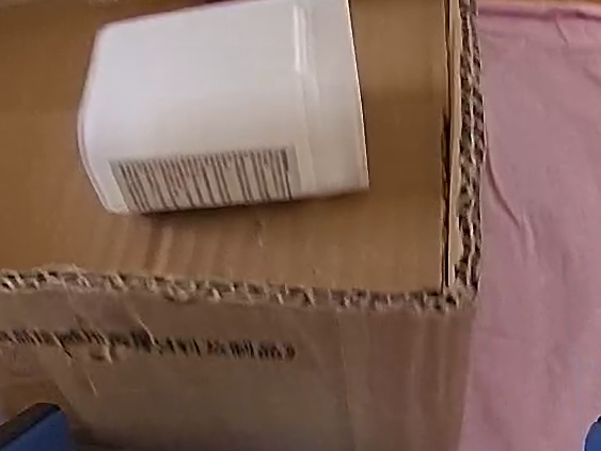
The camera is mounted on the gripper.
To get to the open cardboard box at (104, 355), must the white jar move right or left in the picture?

left

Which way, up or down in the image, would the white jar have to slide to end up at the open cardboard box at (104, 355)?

down

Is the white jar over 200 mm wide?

no

